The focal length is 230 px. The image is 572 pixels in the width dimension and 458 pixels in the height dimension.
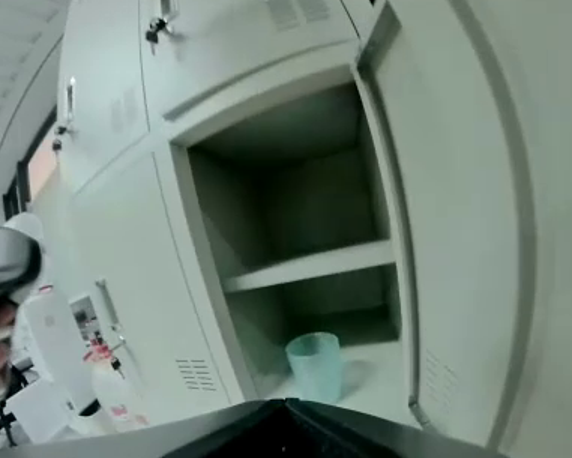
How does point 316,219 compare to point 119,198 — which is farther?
point 316,219

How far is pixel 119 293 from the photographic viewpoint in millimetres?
350

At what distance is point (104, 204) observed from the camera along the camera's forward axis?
344 mm

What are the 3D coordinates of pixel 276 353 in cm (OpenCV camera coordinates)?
(-2.1, 28.7, 47.1)

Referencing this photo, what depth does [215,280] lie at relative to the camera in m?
0.32

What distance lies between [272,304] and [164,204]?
1.125ft

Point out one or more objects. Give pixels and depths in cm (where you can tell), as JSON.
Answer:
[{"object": "cup", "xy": [313, 365]}, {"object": "shelf", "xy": [304, 265], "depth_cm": 30.5}]

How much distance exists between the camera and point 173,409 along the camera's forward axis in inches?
13.47

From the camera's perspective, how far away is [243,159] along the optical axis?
1.702ft

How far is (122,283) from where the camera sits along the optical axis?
0.34 m

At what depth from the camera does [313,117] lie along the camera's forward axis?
38.8 centimetres

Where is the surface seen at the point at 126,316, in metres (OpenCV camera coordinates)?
(-0.301, 0.148, 0.350)

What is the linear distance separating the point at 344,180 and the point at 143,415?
2.649 ft

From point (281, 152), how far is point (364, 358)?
486 millimetres

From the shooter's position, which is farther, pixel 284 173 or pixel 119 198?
pixel 284 173

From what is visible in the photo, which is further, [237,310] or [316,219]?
[316,219]

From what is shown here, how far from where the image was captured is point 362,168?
1.945 ft

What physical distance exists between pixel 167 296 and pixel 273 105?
30.7 cm
